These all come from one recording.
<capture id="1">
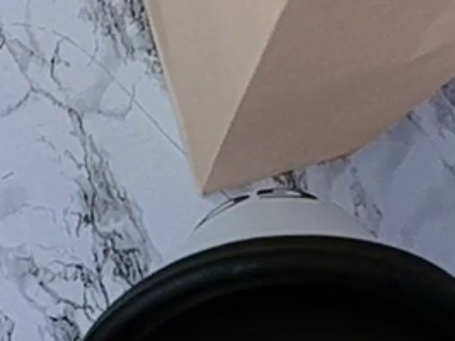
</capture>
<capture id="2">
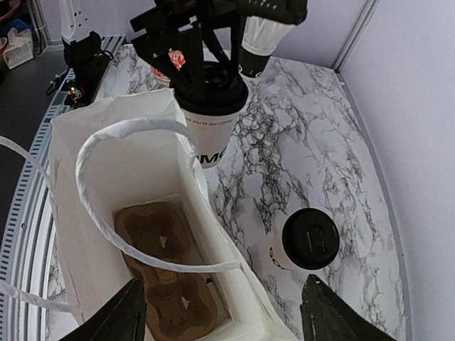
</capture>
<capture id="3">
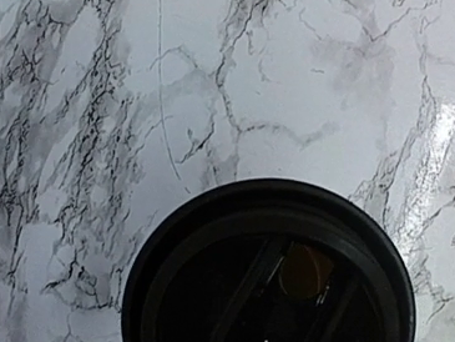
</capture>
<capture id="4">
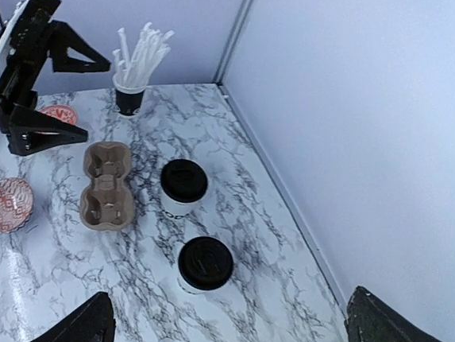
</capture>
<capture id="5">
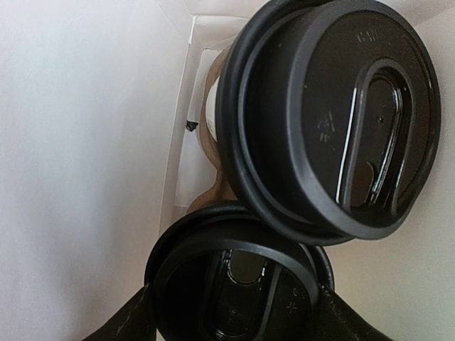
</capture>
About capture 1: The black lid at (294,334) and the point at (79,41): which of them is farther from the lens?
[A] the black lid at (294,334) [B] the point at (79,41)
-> [B] the point at (79,41)
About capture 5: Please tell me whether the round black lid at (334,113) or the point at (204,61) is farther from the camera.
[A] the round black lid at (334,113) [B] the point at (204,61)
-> [B] the point at (204,61)
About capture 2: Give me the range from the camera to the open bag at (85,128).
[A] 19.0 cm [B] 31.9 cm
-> [A] 19.0 cm
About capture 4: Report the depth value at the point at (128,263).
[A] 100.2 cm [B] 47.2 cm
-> [B] 47.2 cm
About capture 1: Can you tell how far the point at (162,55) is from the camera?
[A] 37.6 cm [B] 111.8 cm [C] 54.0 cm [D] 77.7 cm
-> [A] 37.6 cm
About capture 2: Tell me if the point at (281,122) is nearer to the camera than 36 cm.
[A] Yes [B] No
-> [B] No
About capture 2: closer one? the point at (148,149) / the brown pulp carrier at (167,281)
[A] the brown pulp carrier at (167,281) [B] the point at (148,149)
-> [B] the point at (148,149)
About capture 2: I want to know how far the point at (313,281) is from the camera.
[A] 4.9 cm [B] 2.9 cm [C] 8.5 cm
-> [C] 8.5 cm
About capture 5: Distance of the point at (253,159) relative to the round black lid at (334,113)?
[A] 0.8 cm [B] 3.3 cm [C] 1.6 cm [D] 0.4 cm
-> [B] 3.3 cm
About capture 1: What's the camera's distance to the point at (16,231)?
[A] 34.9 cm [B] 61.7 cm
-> [A] 34.9 cm
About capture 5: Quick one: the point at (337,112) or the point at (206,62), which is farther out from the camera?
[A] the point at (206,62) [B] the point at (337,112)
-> [A] the point at (206,62)
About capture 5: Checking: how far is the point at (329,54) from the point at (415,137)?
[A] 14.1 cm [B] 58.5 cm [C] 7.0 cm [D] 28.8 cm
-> [C] 7.0 cm
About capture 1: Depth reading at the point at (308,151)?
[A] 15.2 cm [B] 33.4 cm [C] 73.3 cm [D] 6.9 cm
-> [B] 33.4 cm
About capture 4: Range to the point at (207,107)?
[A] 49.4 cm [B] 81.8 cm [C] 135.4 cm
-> [B] 81.8 cm
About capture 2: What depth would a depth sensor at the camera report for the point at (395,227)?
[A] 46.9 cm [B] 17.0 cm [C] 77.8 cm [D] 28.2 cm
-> [A] 46.9 cm
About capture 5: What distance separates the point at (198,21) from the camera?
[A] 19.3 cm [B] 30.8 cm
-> [A] 19.3 cm
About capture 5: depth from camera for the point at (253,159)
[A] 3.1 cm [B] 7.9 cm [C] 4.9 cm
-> [B] 7.9 cm
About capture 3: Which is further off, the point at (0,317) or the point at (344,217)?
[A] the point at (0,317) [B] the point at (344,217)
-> [A] the point at (0,317)
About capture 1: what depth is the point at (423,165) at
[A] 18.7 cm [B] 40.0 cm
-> [B] 40.0 cm
